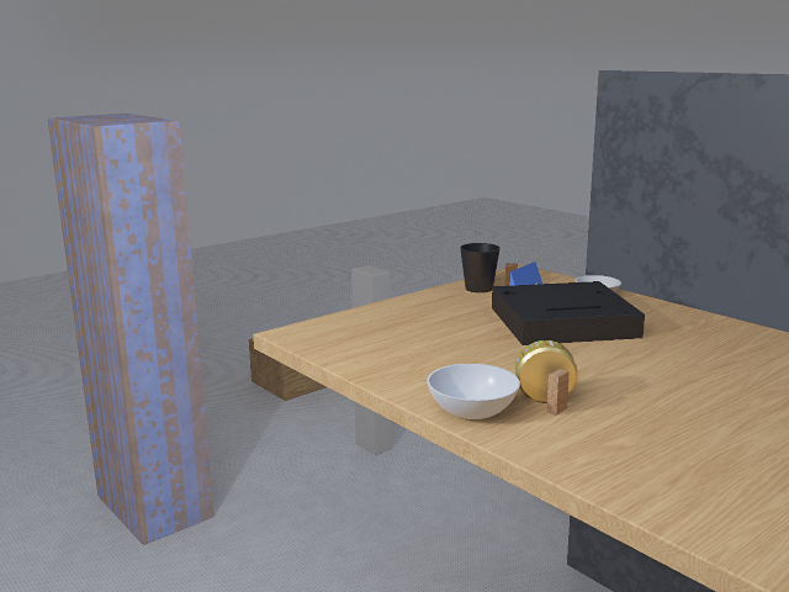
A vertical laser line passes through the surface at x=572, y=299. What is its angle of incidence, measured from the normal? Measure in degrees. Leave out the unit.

0

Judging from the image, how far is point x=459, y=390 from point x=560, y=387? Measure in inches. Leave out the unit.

5.7

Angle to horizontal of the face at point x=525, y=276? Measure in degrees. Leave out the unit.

66

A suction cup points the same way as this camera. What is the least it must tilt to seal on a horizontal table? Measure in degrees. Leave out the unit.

73

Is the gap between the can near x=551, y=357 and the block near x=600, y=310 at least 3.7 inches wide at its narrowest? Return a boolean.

true

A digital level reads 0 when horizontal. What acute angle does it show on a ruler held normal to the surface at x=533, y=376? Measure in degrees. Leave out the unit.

0

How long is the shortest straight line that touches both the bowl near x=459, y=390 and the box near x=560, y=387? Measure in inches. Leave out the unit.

1.5

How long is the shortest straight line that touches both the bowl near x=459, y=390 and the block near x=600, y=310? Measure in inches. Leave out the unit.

8.2

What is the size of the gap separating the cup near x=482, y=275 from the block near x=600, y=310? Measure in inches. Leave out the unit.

3.7

